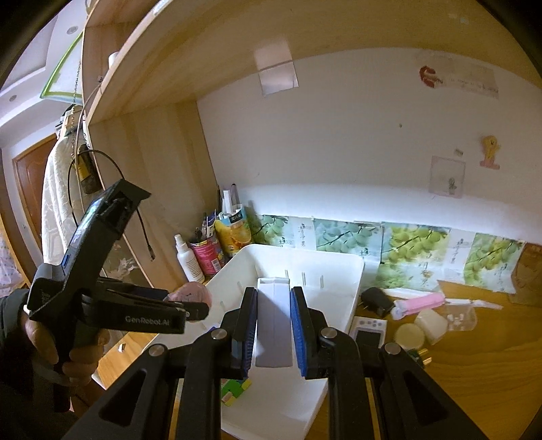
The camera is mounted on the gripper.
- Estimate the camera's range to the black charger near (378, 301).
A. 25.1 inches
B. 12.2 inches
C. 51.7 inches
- B
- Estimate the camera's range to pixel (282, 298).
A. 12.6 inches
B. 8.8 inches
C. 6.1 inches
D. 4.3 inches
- D
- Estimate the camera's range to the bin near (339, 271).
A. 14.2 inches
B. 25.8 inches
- A
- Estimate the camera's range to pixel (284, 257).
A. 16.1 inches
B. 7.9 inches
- A
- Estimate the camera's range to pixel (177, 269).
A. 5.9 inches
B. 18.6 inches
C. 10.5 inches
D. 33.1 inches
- B
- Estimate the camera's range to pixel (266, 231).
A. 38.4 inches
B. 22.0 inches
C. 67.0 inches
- B
